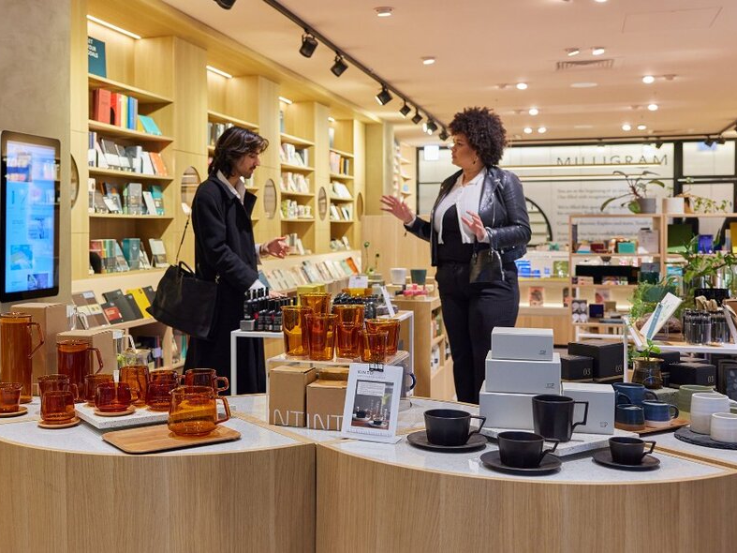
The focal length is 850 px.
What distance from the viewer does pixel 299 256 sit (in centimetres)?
989

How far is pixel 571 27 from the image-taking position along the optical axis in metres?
7.15

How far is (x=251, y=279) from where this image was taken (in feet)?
12.6

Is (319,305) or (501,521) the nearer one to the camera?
(501,521)

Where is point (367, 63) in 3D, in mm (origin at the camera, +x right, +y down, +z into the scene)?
(-10, -2188, 8758)

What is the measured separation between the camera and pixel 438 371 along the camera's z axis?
20.3ft

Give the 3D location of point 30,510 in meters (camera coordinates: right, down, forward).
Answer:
(-0.82, 0.57, 2.08)

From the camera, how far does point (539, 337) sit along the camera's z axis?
225 centimetres

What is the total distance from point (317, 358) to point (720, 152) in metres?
15.7

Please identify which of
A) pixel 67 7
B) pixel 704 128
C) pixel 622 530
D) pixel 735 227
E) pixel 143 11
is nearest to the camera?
pixel 622 530

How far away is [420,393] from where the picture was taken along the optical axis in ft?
18.5

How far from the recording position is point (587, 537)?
1811 mm

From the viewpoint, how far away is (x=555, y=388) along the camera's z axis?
221 cm

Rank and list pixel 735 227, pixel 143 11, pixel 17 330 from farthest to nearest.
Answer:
pixel 735 227 → pixel 143 11 → pixel 17 330

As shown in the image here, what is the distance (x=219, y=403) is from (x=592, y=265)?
6.91 m

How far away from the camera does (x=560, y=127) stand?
14.5 metres

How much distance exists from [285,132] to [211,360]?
719 centimetres

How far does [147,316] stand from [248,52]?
3.03 metres

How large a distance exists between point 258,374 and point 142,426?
1.66m

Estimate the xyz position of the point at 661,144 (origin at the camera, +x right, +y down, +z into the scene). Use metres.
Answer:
(5.65, -2.53, 16.40)

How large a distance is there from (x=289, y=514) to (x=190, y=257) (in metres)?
5.42

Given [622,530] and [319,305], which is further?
[319,305]

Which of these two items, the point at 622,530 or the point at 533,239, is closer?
the point at 622,530
